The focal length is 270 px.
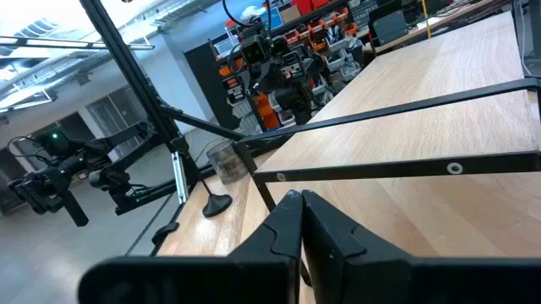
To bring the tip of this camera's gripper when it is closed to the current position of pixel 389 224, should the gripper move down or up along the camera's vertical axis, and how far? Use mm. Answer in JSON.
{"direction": "down", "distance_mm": 68}

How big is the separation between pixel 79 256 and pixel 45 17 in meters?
3.161

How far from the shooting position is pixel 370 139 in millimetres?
224

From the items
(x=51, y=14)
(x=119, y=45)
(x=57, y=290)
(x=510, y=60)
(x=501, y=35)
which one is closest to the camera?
(x=510, y=60)

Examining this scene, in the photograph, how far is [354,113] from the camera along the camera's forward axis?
0.966ft

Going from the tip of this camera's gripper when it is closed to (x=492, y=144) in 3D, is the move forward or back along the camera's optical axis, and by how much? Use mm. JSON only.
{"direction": "forward", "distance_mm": 44}

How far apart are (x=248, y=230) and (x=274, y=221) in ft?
1.285

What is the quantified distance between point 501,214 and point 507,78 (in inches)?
5.86

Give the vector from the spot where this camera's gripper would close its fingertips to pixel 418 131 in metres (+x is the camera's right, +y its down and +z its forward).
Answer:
(0.099, -0.036, 0.094)

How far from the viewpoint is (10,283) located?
118.93 inches

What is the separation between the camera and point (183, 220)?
58.5cm

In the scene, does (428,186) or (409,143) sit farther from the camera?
(428,186)

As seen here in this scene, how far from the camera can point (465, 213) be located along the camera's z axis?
0.300m

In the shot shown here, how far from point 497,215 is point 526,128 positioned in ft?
0.579

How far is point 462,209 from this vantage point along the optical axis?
0.305 meters

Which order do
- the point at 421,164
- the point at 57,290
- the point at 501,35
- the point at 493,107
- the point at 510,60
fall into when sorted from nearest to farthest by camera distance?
the point at 421,164 < the point at 493,107 < the point at 510,60 < the point at 501,35 < the point at 57,290

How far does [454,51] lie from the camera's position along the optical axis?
1.077 feet

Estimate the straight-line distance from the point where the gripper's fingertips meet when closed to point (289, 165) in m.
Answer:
0.135

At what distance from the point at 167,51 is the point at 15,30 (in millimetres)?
1910

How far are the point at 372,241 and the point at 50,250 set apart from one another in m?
4.570

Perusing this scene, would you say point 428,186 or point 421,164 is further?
point 428,186

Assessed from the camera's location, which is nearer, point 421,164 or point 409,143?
point 421,164

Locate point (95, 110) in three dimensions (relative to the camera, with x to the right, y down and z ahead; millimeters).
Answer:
(-3009, -749, 4560)

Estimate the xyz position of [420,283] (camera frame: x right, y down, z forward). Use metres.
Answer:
(0.019, 0.017, 0.035)

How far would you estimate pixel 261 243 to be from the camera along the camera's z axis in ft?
0.206

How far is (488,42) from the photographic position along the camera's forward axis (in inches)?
12.13

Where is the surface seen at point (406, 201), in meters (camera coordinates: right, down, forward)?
(0.176, 0.062, 0.356)
